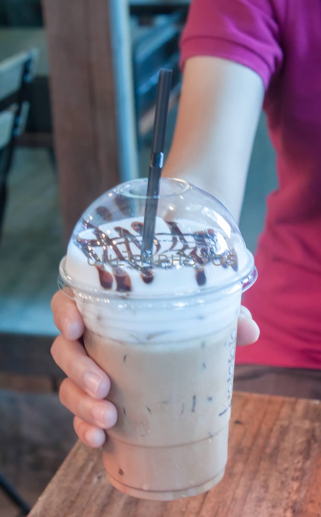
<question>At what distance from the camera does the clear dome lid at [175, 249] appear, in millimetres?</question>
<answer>405 millimetres</answer>
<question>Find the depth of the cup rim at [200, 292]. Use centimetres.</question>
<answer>40.0 centimetres</answer>
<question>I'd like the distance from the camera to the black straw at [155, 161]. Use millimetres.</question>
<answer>414 millimetres</answer>
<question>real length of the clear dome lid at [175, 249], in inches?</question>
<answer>3.5 inches</answer>
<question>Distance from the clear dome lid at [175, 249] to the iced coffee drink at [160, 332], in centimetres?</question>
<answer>4.1 centimetres</answer>
